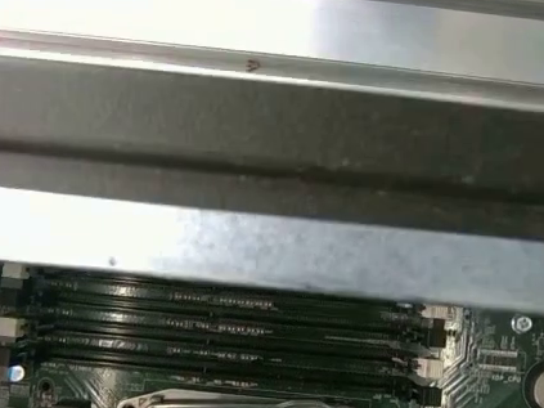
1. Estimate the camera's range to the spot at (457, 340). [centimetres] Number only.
19
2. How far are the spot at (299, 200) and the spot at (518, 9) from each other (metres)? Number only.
0.24
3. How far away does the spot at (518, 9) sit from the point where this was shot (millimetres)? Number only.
236
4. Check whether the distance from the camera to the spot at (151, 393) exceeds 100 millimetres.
yes
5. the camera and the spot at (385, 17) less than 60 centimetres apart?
yes
